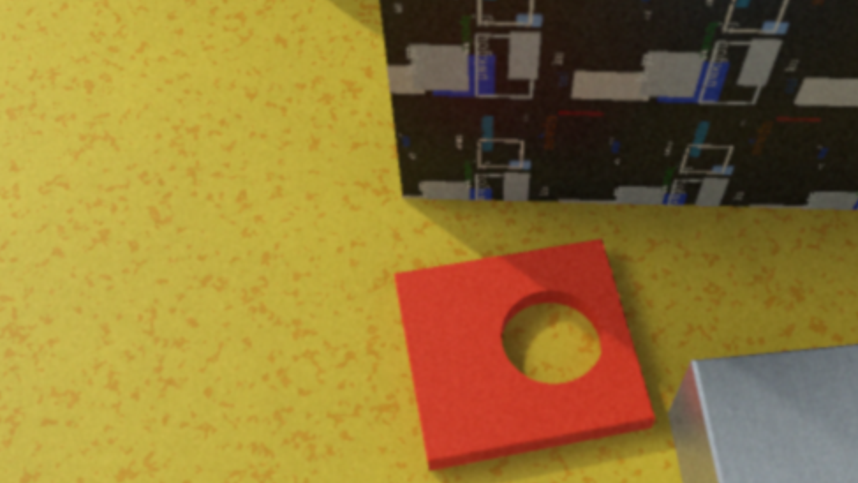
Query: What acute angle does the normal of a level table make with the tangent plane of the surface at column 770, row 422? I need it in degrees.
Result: 90°
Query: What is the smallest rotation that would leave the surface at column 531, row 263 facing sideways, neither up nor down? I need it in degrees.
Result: 90°
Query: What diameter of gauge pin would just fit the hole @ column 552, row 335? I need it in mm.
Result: 30 mm
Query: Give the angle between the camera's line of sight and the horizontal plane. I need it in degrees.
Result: 59°
